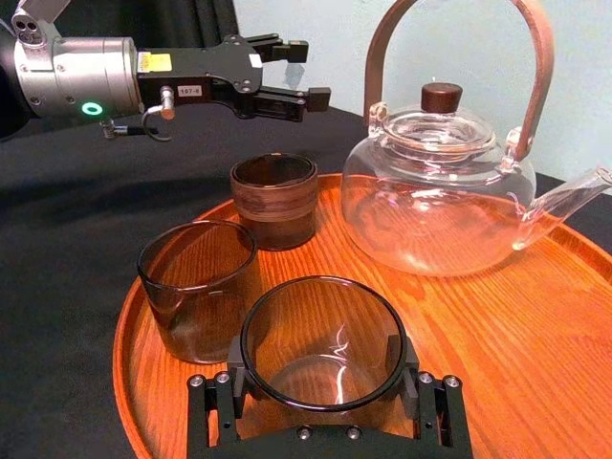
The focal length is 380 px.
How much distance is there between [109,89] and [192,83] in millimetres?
60

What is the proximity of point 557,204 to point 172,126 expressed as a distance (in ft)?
1.871

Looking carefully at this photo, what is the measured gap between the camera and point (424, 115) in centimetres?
26.6

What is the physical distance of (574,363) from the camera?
206 millimetres

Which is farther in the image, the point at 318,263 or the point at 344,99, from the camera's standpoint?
the point at 344,99

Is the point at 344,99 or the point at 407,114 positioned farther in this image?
the point at 344,99

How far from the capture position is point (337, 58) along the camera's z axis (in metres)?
0.640

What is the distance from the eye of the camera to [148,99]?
29.3cm

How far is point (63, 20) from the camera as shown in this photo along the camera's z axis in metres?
0.743

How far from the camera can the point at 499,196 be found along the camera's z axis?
241 mm

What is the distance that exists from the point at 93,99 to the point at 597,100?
0.450 metres

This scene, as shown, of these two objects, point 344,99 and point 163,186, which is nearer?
point 163,186

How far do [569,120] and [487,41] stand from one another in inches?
5.10

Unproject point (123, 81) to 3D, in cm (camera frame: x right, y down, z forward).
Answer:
(-13.5, -11.3, 27.4)

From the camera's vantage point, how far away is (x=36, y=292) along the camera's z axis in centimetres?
28.4

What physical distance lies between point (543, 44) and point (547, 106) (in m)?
0.241

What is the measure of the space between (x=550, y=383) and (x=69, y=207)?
0.445m

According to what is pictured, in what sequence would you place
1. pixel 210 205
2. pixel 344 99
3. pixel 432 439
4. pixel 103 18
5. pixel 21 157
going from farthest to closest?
pixel 103 18, pixel 344 99, pixel 21 157, pixel 210 205, pixel 432 439

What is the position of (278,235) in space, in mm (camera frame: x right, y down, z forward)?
(-23, 0, 300)

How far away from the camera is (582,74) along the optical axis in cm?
36.6

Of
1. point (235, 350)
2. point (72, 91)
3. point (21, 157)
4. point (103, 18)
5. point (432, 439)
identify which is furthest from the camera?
point (103, 18)

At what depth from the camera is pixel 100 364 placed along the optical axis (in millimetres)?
224

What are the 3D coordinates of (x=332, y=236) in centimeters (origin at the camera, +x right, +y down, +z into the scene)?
(2.1, 0.1, 32.3)
